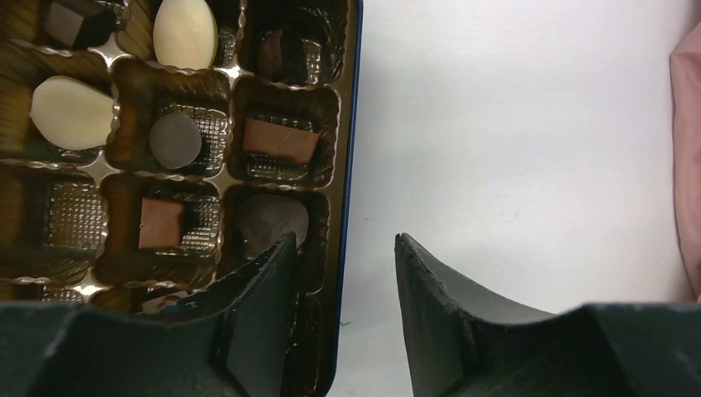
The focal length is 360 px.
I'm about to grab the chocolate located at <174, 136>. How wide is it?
Roughly 22 millimetres
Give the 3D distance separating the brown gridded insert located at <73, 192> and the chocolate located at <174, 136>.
Roughly 54 millimetres
